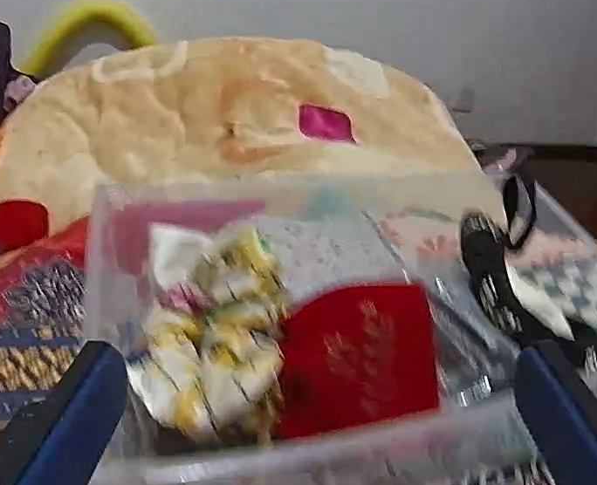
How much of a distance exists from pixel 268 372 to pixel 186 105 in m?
0.627

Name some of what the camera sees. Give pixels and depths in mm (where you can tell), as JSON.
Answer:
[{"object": "big peach blanket", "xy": [235, 111], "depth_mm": 734}, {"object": "red pouch", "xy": [361, 372], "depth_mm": 198}, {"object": "yellow flowery cloth", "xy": [217, 338], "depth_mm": 181}, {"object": "clear plastic box", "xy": [305, 468]}]

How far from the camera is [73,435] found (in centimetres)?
8.5

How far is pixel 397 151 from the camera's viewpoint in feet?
2.504

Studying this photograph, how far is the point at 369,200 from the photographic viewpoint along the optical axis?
0.988ft

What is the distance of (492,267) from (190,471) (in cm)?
16.7

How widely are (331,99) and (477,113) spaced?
1.326 metres

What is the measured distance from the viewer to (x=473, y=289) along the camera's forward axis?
0.240 m

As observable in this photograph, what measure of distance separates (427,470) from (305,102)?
2.144 feet

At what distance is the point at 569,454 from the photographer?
0.082 m

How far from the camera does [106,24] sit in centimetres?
133.8

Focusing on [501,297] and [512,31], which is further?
[512,31]

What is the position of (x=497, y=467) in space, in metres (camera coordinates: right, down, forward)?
(0.091, 0.106, 0.223)

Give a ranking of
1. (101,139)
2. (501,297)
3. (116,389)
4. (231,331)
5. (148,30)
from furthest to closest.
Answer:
1. (148,30)
2. (101,139)
3. (501,297)
4. (231,331)
5. (116,389)

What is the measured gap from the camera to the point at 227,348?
0.580 feet

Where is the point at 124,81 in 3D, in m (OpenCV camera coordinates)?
(-0.255, -0.230, 0.725)

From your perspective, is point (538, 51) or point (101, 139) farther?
point (538, 51)

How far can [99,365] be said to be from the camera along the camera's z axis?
0.102m
